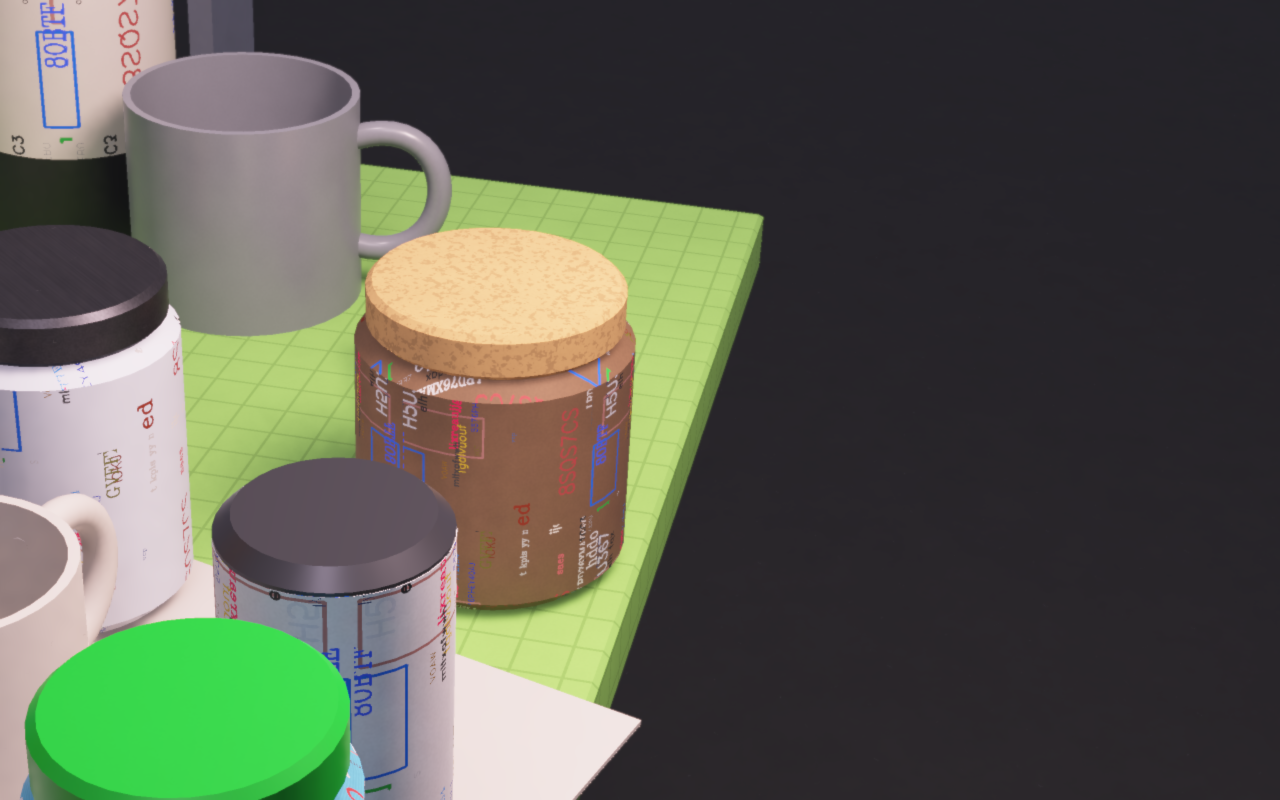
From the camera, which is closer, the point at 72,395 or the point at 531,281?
the point at 72,395

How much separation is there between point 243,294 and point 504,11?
10.329ft

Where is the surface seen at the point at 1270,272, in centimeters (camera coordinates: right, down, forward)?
(91.5, -18.5, 303.0)

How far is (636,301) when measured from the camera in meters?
0.86

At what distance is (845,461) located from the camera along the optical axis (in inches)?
97.56

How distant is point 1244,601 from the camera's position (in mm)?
2259

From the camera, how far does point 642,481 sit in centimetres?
73.6

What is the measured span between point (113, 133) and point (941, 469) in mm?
1722

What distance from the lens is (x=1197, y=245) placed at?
10.175 ft

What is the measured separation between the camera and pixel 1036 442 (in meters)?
2.54

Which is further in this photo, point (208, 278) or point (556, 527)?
point (208, 278)

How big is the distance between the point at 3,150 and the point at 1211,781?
145.6 cm

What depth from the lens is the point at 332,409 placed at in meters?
0.77

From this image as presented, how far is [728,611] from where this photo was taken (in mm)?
2187

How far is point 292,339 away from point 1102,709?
1.43 metres

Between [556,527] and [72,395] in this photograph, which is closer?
[72,395]

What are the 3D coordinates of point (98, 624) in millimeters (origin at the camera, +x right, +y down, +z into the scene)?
(-156, 65, 600)
